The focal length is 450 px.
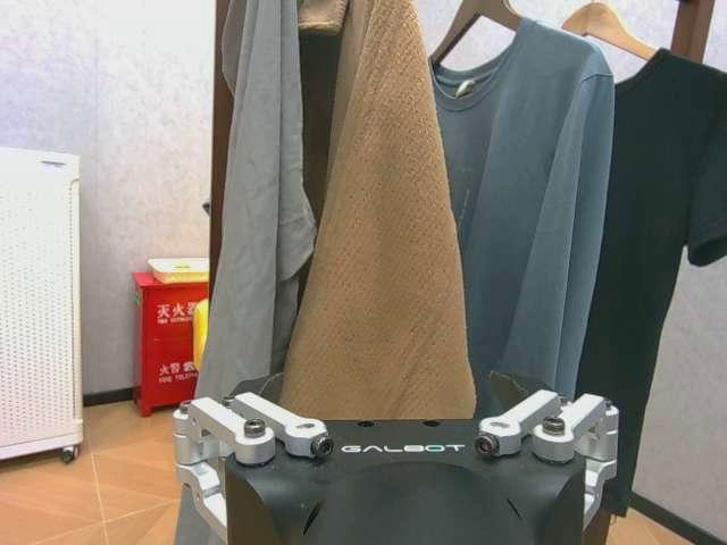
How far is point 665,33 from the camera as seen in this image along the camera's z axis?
4.368 ft

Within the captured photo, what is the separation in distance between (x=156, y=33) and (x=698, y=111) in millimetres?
1826

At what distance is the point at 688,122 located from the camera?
540 mm

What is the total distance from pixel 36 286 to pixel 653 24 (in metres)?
2.004

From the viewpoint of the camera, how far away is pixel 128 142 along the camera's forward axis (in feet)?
5.659

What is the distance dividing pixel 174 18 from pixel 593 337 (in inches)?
73.23

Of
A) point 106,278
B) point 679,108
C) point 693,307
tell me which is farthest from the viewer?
point 106,278

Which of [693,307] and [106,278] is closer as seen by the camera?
[693,307]

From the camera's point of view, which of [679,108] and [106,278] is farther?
[106,278]

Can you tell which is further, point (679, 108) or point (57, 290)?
point (57, 290)

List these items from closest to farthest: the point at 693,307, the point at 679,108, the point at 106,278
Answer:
1. the point at 679,108
2. the point at 693,307
3. the point at 106,278

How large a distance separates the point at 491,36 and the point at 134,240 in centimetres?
170.8

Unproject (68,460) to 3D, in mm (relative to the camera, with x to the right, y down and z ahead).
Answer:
(-950, 583, 1425)

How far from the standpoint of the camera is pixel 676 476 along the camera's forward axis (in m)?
1.370

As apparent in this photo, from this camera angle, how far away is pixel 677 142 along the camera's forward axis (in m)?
0.543

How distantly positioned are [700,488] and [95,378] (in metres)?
2.122

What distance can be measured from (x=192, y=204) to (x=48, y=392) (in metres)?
0.883

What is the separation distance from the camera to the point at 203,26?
1.795 metres

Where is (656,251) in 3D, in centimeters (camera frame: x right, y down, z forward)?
(36.6, -3.4, 56.0)

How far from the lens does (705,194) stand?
56.3cm

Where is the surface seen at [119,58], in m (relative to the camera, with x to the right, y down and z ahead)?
(-0.911, -0.820, 1.653)

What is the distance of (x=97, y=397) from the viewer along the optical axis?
69.64 inches

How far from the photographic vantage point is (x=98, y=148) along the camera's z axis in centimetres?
166.6
